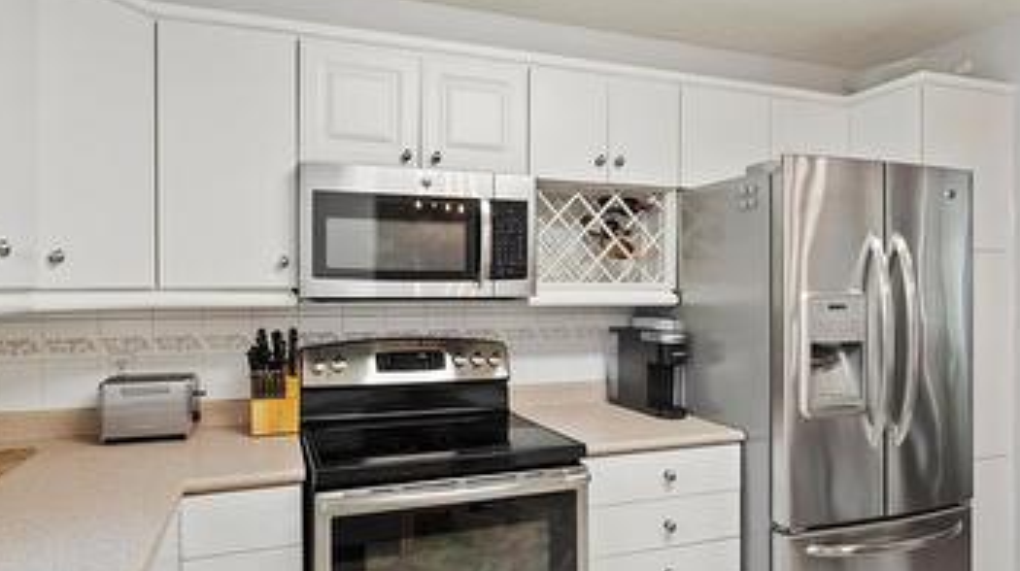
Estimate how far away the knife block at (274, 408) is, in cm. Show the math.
Edges: (284, 375), (284, 436)
Actual size ≈ 18.3 cm
Size in the image = 436 - 375 = 61 px
Focal length ≈ 660 px
Depth = focal length × actual size / size in the image = 660 × 18.3 / 61 = 198.0 cm
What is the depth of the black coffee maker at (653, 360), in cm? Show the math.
Edges: (649, 315), (649, 415)
Actual size ≈ 36.1 cm
Size in the image = 415 - 315 = 100 px
Depth = focal length × actual size / size in the image = 660 × 36.1 / 100 = 238.3 cm
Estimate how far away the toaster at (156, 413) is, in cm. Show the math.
Edges: (96, 409), (201, 405)
Actual size ≈ 30.1 cm
Size in the image = √((201 - 96)² + (409 - 405)²) = 105 px
Depth = focal length × actual size / size in the image = 660 × 30.1 / 105 = 189.2 cm
